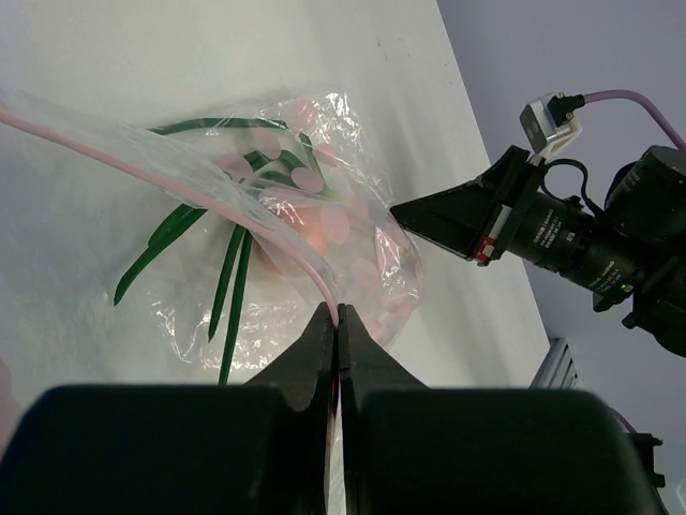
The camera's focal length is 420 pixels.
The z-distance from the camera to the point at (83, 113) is 23 cm.
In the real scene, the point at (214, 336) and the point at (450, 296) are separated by 31 cm, point to point.
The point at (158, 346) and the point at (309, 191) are 15 cm apart.
